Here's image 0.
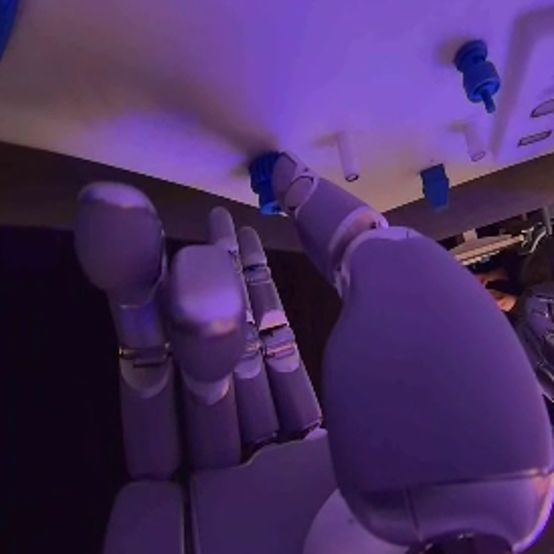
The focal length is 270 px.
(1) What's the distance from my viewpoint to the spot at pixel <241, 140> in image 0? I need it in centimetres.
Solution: 11.3 centimetres.
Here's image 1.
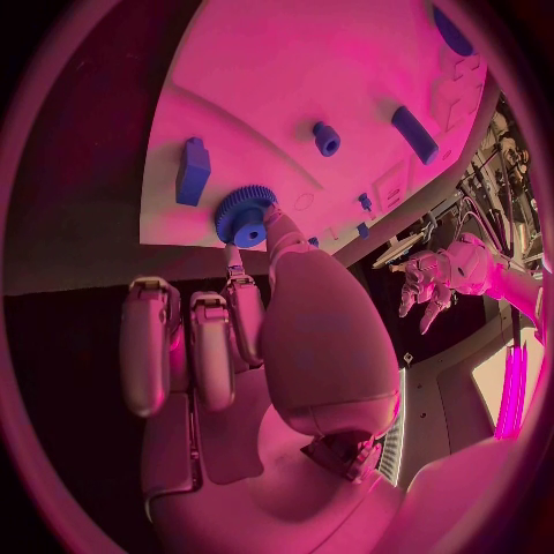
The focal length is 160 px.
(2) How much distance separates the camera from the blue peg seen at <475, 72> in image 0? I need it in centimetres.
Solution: 6.9 centimetres.
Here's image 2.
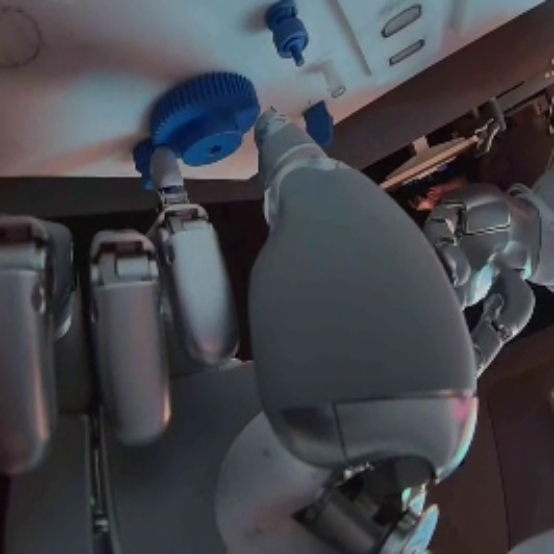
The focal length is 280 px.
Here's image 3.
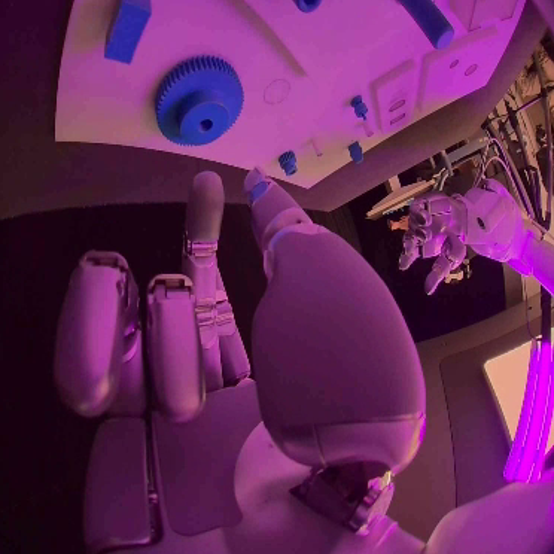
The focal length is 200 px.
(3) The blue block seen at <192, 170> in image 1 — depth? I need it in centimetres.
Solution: 6.0 centimetres.
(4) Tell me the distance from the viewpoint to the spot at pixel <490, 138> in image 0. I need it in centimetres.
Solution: 13.1 centimetres.
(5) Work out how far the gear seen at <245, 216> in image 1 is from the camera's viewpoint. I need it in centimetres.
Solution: 11.7 centimetres.
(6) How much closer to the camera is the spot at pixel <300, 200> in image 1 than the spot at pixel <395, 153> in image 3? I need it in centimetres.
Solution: 24.2 centimetres.
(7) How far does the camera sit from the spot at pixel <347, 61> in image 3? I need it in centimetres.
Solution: 11.7 centimetres.
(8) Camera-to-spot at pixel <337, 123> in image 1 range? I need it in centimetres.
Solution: 7.6 centimetres.
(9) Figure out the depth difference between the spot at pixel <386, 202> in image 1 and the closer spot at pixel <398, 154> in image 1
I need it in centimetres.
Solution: 8.5 centimetres.
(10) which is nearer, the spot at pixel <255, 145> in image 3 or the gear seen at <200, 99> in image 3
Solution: The gear seen at <200, 99> in image 3.
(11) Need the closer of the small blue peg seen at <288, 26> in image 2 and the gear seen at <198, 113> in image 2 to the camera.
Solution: The small blue peg.
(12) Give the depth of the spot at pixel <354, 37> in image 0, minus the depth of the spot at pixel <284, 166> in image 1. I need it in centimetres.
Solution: -3.9 centimetres.
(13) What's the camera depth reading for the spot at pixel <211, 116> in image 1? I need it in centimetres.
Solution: 6.1 centimetres.
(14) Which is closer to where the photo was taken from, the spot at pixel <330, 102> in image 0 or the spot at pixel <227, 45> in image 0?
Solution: The spot at pixel <227, 45> in image 0.
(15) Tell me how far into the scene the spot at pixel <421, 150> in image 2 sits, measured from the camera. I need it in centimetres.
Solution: 142.0 centimetres.
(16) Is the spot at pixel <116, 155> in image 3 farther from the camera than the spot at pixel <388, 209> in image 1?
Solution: No.
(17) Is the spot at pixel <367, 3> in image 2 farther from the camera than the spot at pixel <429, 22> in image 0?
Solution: Yes.
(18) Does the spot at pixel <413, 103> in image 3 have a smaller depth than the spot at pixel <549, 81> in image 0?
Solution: No.
